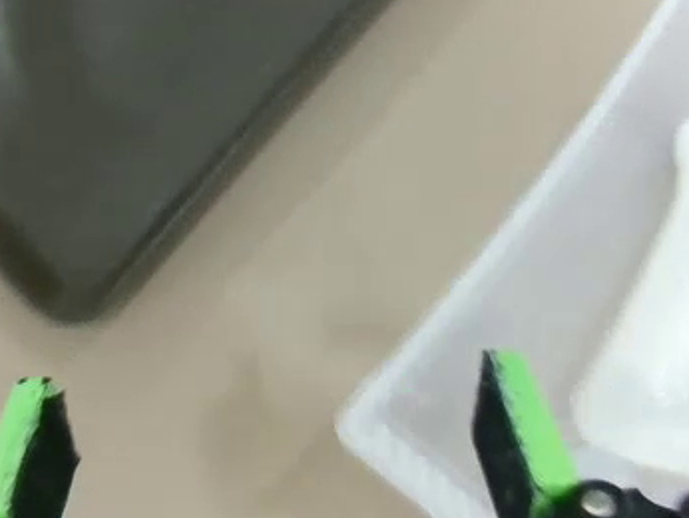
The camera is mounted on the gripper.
Input: How far does the camera sit from point (620, 301)? Reply in plain English.
Output: The depth is 0.366 m.
Input: Check whether the distance from the camera to point (447, 403) is below 0.8 m. (Y/N)
Output: Y.
Input: Depth reading at point (437, 319)? Reply in plain English.
Output: Point (437, 319) sits about 0.353 m away.
Input: Is point (174, 397) more distant from the camera than 0.2 m? (Y/N)
Output: Y.
Input: What's the distance to point (166, 423) from the camera position? Reply in plain English.
Output: 0.371 m.
Input: Could you work out the distance between point (447, 403) and point (391, 88)? Reply in plain English.
Output: Straight line: 0.169 m.
Input: Depth of point (40, 114) from the viewer? Reply in plain English.
Output: I'd say 0.388 m.
